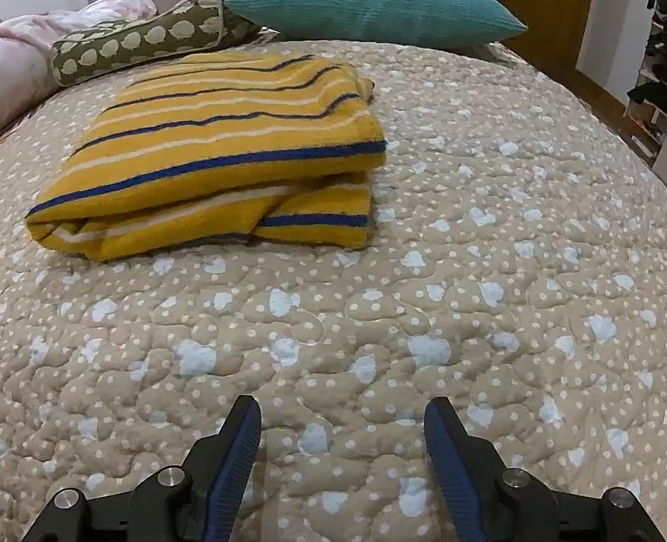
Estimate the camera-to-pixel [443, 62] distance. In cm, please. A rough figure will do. 39
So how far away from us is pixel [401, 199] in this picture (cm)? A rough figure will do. 22
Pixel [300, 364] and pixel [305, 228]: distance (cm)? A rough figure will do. 7
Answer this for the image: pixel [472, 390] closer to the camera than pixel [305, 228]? Yes.
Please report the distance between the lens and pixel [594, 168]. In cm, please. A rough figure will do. 25
